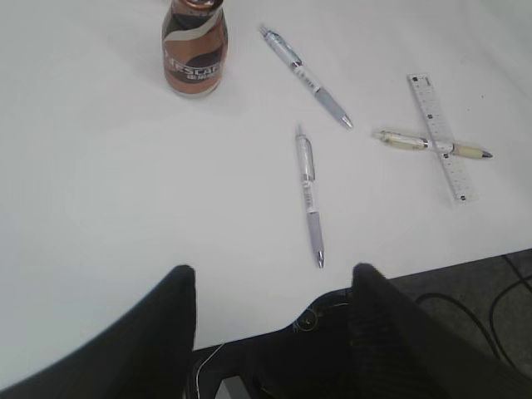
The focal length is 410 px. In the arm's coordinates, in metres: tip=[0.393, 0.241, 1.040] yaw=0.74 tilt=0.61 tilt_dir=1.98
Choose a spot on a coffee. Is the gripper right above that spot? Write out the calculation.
Coffee: pixel (194, 46)
Going straight down, the gripper lands at: (204, 277)
Gap right in the picture ≈ -0.022 m
Gap up in the picture ≈ 0.182 m
Picture right, in the arm's axes = (cos(yaw), sin(yaw)) = (cos(0.74), sin(0.74)) = (0.738, 0.674)
Picture up, in the arm's axes = (-sin(yaw), cos(yaw)) = (-0.674, 0.738)
Move = gap right × picture right + gap up × picture up = -0.022 × (0.738, 0.674) + 0.182 × (-0.674, 0.738) = (-0.139, 0.119) m
Target = tip + move = (0.393, 0.241) + (-0.139, 0.119) = (0.254, 0.360) m
Length of the move = √((-0.139)² + 0.119²) = 0.183 m
Lined up (within 0.02 m)? 0.183 ≥ 0.02, so no
